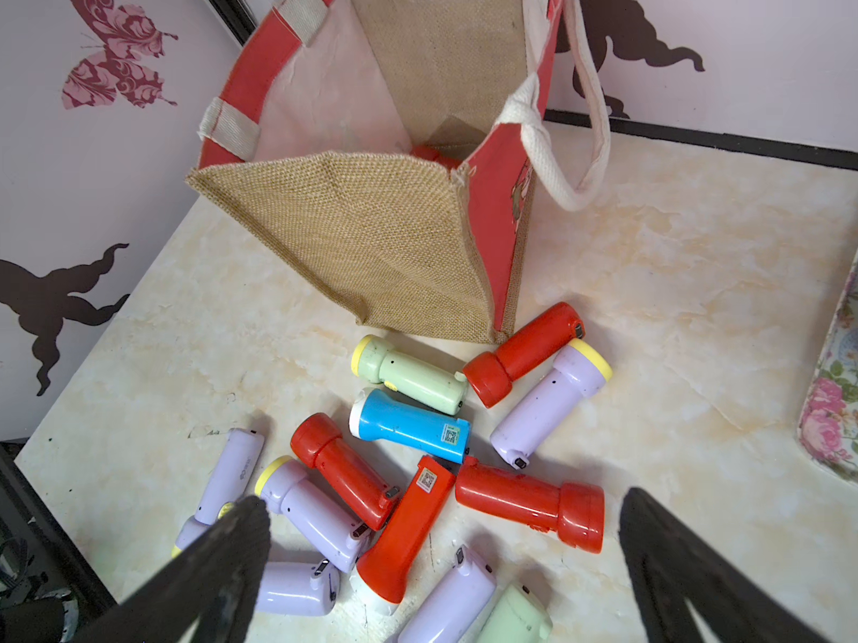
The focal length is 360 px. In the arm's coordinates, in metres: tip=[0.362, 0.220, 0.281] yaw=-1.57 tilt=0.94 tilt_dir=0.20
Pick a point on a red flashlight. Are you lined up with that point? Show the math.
Red flashlight: at (490, 371)
Spot straight below the gripper: (518, 504)
Error right in the image ≈ -0.016 m
Error up in the image ≈ 0.104 m
Image right, in the arm's axes = (cos(yaw), sin(yaw)) = (cos(-1.57), sin(-1.57)) = (0.001, -1.000)
Image up, in the arm's axes = (-sin(yaw), cos(yaw)) = (1.000, 0.001)
Move = error right × image right + error up × image up = -0.016 × (0.001, -1.000) + 0.104 × (1.000, 0.001) = (0.104, 0.016) m
Target = tip + move = (0.362, 0.220) + (0.104, 0.016) = (0.466, 0.236) m
Distance to move = √(0.104² + 0.016²) = 0.105 m
Lined up (within 0.02 m)? 0.105 ≥ 0.02, so no
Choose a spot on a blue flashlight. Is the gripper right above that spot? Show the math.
Blue flashlight: at (383, 418)
Spot straight below the gripper: (518, 504)
Error right in the image ≈ -0.123 m
Error up in the image ≈ 0.068 m
Image right, in the arm's axes = (cos(yaw), sin(yaw)) = (cos(-1.57), sin(-1.57)) = (0.001, -1.000)
Image up, in the arm's axes = (-sin(yaw), cos(yaw)) = (1.000, 0.001)
Move = error right × image right + error up × image up = -0.123 × (0.001, -1.000) + 0.068 × (1.000, 0.001) = (0.068, 0.123) m
Target = tip + move = (0.362, 0.220) + (0.068, 0.123) = (0.430, 0.343) m
Distance to move = √(0.068² + 0.123²) = 0.141 m
Lined up (within 0.02 m)? 0.141 ≥ 0.02, so no
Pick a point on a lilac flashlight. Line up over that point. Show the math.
Lilac flashlight: at (580, 373)
Spot straight below the gripper: (518, 504)
Error right in the image ≈ 0.062 m
Error up in the image ≈ 0.096 m
Image right, in the arm's axes = (cos(yaw), sin(yaw)) = (cos(-1.57), sin(-1.57)) = (0.001, -1.000)
Image up, in the arm's axes = (-sin(yaw), cos(yaw)) = (1.000, 0.001)
Move = error right × image right + error up × image up = 0.062 × (0.001, -1.000) + 0.096 × (1.000, 0.001) = (0.096, -0.062) m
Target = tip + move = (0.362, 0.220) + (0.096, -0.062) = (0.458, 0.158) m
Distance to move = √(0.096² + (-0.062)²) = 0.114 m
Lined up to begin with (within 0.02 m)? 0.114 ≥ 0.02, so no
